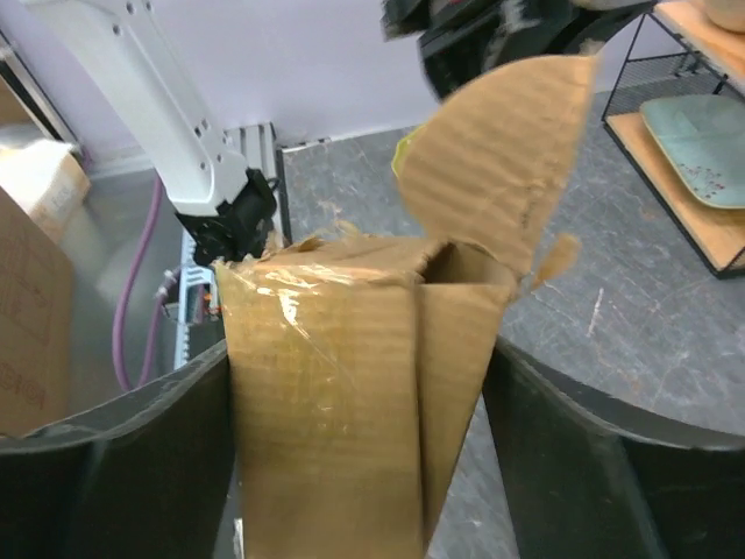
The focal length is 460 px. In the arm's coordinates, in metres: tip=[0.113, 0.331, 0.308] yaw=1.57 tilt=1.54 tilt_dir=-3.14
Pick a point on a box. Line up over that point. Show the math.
Box: pixel (363, 334)
Going straight down, the gripper lands at: (364, 344)
Error right in the image ≈ 0.003 m
Error up in the image ≈ -0.018 m (as if seen from straight overhead; perspective puts the point's pixel above the landing spot)
Image right, in the arm's axes = (cos(yaw), sin(yaw)) = (cos(1.57), sin(1.57)) = (0.001, 1.000)
Image up, in the arm's axes = (-sin(yaw), cos(yaw)) = (-1.000, 0.001)
Move = error right * image right + error up * image up = 0.003 * (0.001, 1.000) + (-0.018) * (-1.000, 0.001) = (0.018, 0.003) m
Target = tip + move = (0.113, 0.331) + (0.018, 0.003) = (0.131, 0.334) m
Length of the move = sqrt(0.018^2 + 0.003^2) = 0.018 m
Lined up before the move (within 0.02 m)? 0.018 < 0.02, so yes
